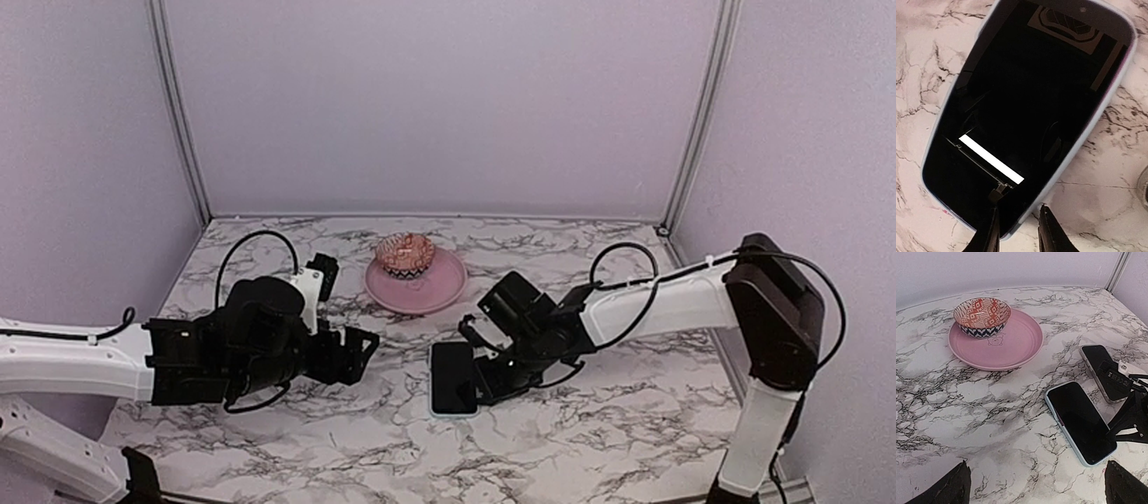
Q: Give the 3D distance separating the pink plate at (1021,346) and point (946,293).
A: The distance is about 329 mm.
Q: Need to know the nearer one: point (946,293) or the pink plate at (1021,346).
A: That would be the pink plate at (1021,346).
Q: Farther one, point (968,282) or the dark-faced slab at (1095,359)?
A: Point (968,282) is the more distant one.
Q: Can you tell me whether the red-and-white patterned bowl at (981,316) or point (934,361) is closer to the camera?
A: Point (934,361), I think.
Q: What's the z-distance of point (1060,439) from the camera?
A: The depth is 266 mm.
Q: Estimate the distance that separates the red-and-white patterned bowl at (981,316) and point (946,259).
A: I get 230 mm.
Q: Find the distance between point (932,390) and the camera.
A: Somewhere near 289 mm.
Q: Find out if point (920,300) is farther than 730 mm from the camera
A: Nope.
